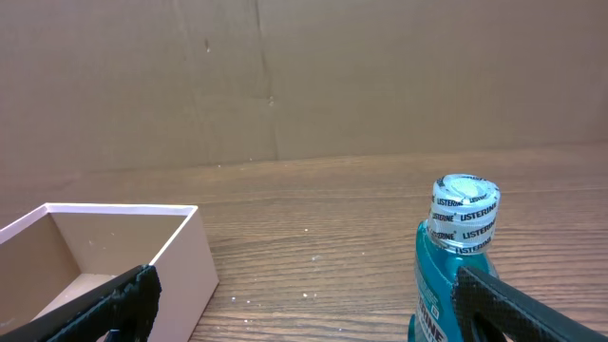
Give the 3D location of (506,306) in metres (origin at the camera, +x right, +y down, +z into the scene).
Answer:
(0.046, 0.031, 0.069)

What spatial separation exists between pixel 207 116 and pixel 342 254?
39.2 cm

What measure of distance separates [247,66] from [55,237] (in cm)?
38.7

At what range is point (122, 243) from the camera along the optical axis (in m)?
0.347

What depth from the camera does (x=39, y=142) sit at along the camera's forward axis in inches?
25.91

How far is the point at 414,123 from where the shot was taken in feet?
1.932

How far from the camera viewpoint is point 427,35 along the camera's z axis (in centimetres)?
52.0

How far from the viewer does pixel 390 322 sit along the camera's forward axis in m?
0.284

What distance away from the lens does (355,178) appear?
0.542 meters

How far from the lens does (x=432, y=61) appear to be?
538 mm

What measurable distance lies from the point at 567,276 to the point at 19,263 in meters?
0.555

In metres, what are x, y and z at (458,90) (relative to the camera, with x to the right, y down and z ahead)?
(0.285, -0.143, 0.556)

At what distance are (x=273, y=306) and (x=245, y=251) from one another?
3.90 inches

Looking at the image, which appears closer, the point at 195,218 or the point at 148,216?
the point at 195,218

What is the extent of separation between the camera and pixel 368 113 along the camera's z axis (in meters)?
0.586

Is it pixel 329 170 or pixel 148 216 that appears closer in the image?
pixel 148 216

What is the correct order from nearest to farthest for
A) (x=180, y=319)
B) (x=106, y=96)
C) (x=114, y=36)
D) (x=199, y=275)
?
(x=180, y=319) < (x=199, y=275) < (x=114, y=36) < (x=106, y=96)

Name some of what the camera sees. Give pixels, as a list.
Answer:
- blue mouthwash bottle (454, 261)
